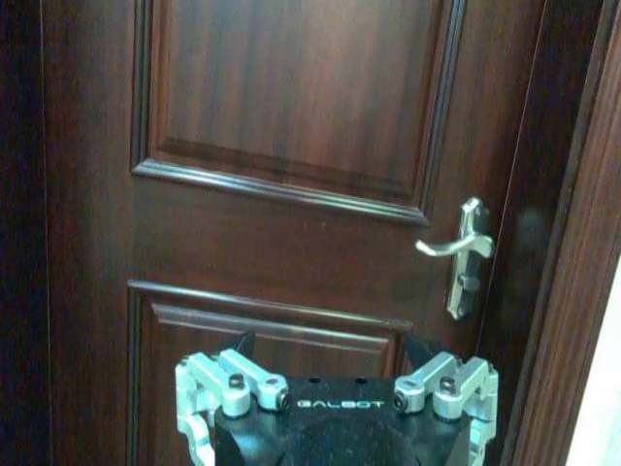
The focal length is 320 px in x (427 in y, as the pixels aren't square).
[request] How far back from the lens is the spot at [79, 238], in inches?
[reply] Approx. 19.1 inches.
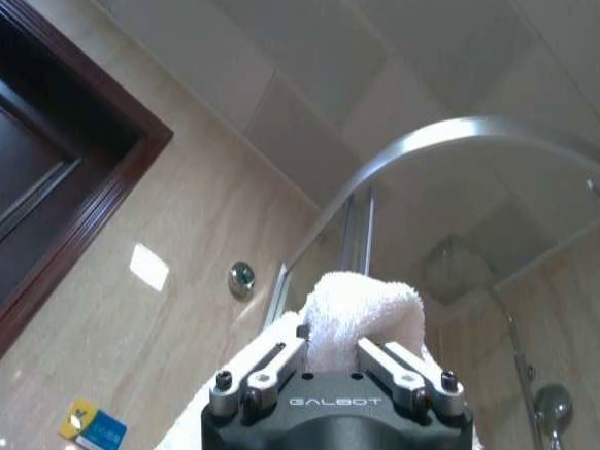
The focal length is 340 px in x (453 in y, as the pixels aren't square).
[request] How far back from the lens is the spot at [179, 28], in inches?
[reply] Approx. 50.8 inches.
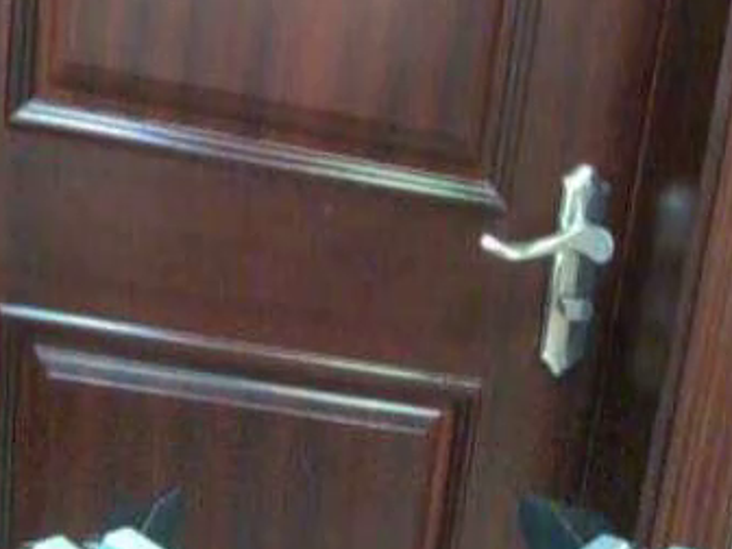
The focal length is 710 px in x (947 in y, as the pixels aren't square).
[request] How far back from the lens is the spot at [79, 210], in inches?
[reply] Approx. 25.2 inches.
